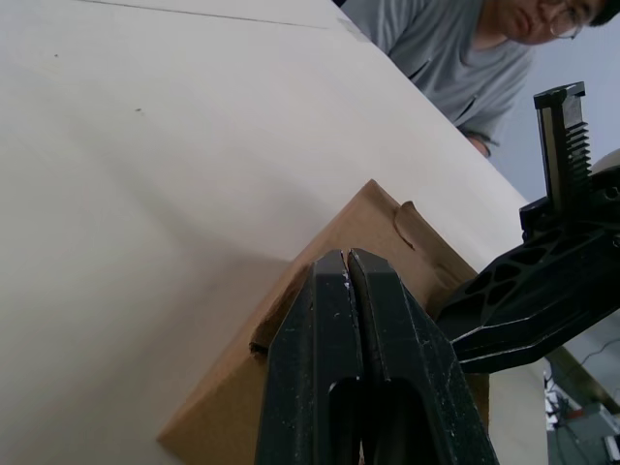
Which has the larger depth value, the point at [435, 19] or the point at [139, 201]?
=> point at [435, 19]
I want to know how far the point at [170, 219] is from the camera. Give it in mm.
=> 155
Depth reading at the point at [538, 32] in mm?
=> 753
Need the farther of the point at [521, 315] and the point at [529, 16] from the camera.
=> point at [529, 16]
Determine whether the point at [381, 230] is positioned at a distance of less than 220mm from the camera. Yes or no?
=> Yes
